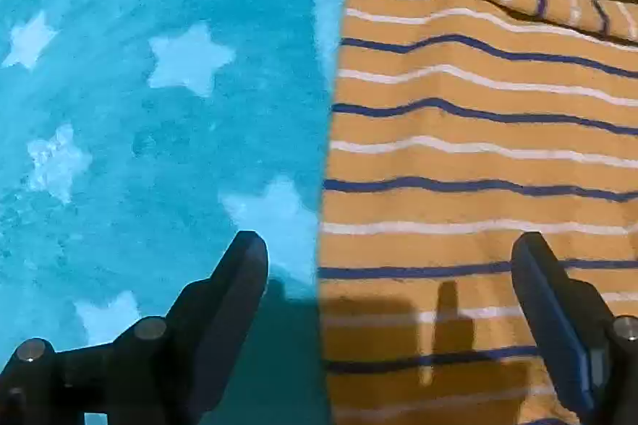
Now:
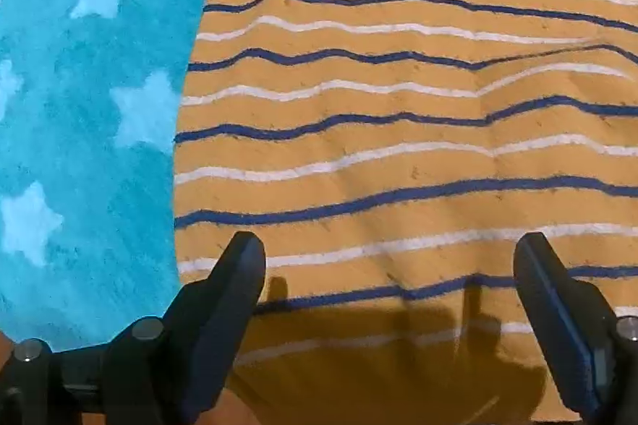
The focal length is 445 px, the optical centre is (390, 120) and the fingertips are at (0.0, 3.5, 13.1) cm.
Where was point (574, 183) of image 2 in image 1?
out of view
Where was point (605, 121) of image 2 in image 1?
out of view
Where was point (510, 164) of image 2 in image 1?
out of view
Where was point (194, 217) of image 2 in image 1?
[351, 367]
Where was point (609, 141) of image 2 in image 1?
out of view
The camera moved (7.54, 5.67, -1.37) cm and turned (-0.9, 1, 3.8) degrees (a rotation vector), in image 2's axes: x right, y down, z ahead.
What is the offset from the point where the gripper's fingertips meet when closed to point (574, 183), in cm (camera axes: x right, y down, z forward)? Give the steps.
Same point in image 1: out of view, so can't triangulate
Estimated depth ≈ 17.1 cm
Right of the camera ≈ 7.6 cm
Down from the camera ≈ 2.6 cm
From the fingertips = (right, down, depth) − fingertips = (7.6, 2.6, 17.1) − (0.0, 3.5, 13.1) = (7.6, -0.9, 4.0) cm
Between the fingers? no
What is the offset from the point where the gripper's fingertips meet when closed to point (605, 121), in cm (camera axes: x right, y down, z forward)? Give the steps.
Same point in image 1: out of view, so can't triangulate
Estimated depth ≈ 19.2 cm
Right of the camera ≈ 10.1 cm
Down from the camera ≈ 0.1 cm
From the fingertips = (right, down, depth) − fingertips = (10.1, 0.1, 19.2) − (0.0, 3.5, 13.1) = (10.1, -3.4, 6.1) cm
Between the fingers? no
